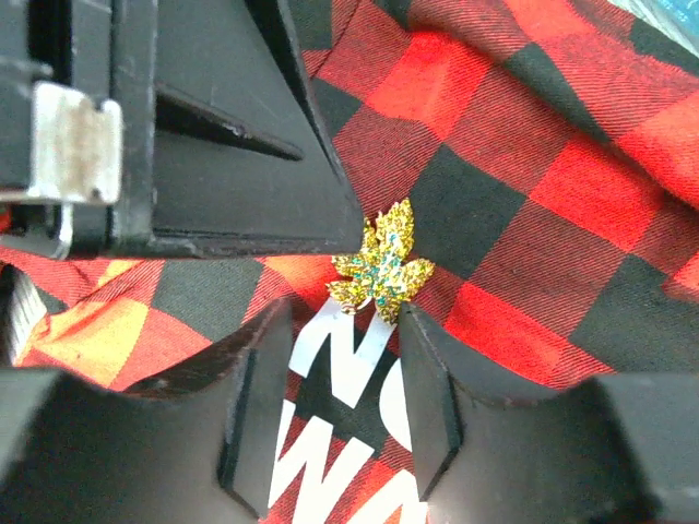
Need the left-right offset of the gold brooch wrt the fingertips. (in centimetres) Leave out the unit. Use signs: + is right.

1.4

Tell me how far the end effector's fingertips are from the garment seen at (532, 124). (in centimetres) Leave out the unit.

9.4

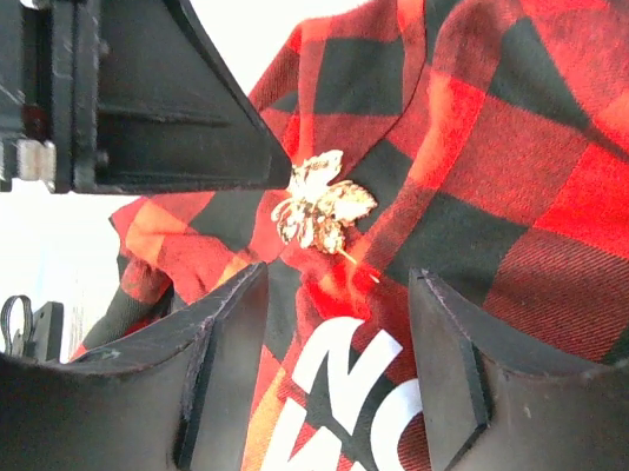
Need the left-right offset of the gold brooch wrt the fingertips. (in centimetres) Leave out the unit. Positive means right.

-0.9

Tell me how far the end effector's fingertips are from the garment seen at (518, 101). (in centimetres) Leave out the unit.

8.2

